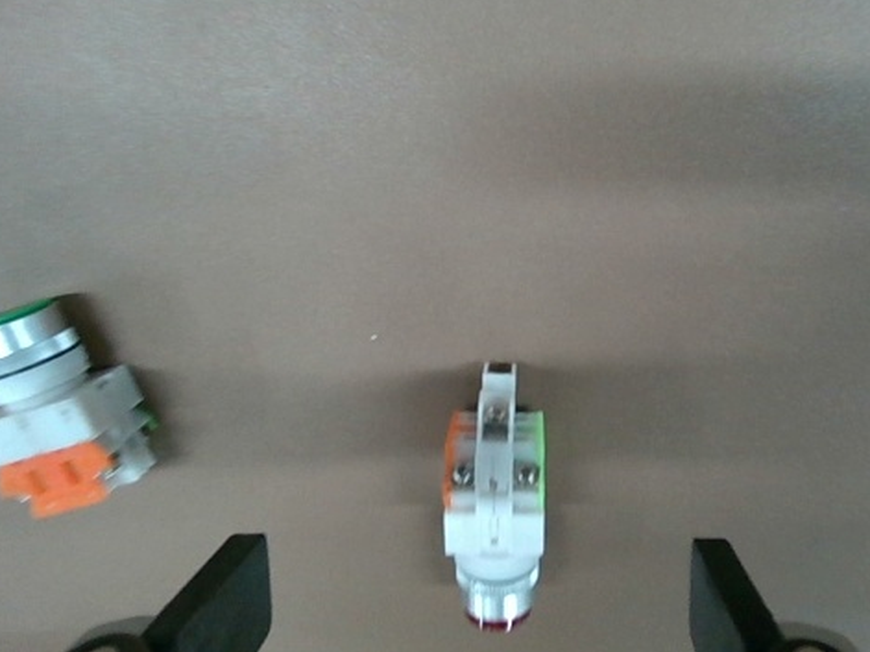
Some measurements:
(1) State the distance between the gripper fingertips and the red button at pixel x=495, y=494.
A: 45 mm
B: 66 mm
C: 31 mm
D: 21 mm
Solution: A
